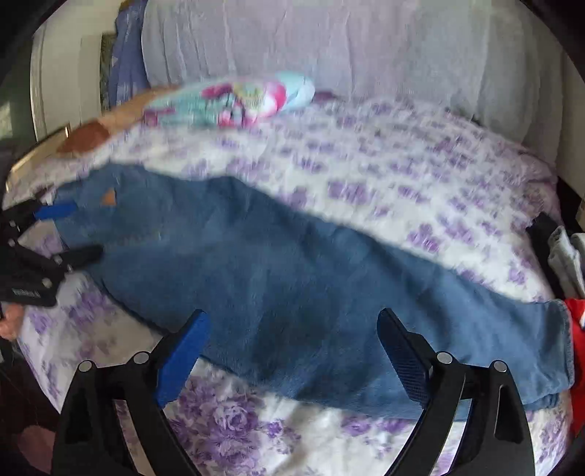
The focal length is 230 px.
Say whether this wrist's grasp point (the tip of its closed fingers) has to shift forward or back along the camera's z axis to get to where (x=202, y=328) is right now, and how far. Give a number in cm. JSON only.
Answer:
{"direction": "back", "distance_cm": 3.0}

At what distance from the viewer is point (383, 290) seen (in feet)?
0.487

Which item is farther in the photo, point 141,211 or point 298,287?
point 141,211

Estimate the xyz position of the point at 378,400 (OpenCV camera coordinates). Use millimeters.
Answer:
(49, 86, 102)

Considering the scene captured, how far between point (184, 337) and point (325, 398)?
0.273 feet

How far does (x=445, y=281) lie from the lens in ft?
0.484

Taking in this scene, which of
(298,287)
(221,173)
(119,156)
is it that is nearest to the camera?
(298,287)

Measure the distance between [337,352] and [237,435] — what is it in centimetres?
7.7

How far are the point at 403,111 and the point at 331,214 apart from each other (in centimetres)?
56.2

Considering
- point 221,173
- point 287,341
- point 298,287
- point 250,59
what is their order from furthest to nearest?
point 250,59 → point 221,173 → point 298,287 → point 287,341

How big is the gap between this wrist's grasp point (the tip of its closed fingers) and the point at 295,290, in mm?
28

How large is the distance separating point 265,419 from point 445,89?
856 mm

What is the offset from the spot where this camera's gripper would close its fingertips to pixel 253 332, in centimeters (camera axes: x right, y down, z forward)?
(-2.6, 1.5, 0.5)

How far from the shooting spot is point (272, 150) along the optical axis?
37.7 cm

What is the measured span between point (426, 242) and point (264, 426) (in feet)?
0.747

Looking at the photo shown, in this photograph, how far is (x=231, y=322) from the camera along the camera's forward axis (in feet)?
0.453

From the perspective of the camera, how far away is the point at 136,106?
555 millimetres

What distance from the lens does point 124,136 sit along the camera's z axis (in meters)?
0.457

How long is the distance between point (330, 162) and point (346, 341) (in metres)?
0.304

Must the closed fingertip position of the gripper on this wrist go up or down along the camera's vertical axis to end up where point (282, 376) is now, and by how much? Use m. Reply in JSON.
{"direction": "down", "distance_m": 0.035}

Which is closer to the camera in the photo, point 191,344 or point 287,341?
point 191,344

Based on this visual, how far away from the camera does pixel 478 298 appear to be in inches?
5.80

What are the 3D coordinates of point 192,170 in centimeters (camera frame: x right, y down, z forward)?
(-15.0, -11.9, 29.8)

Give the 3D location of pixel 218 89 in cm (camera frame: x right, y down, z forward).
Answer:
(-17.7, -37.9, 41.2)

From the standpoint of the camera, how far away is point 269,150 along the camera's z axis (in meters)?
0.375

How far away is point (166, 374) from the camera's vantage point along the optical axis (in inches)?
2.45
